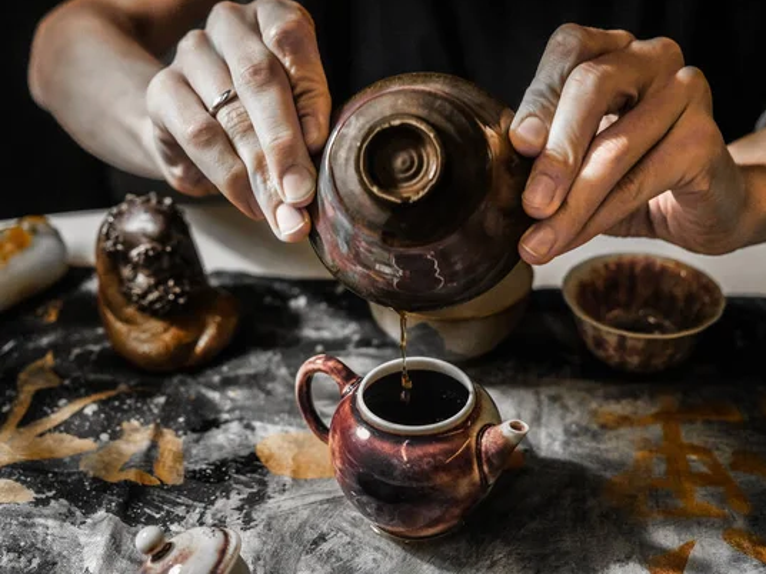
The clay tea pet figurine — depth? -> Approximately 0.498 m.
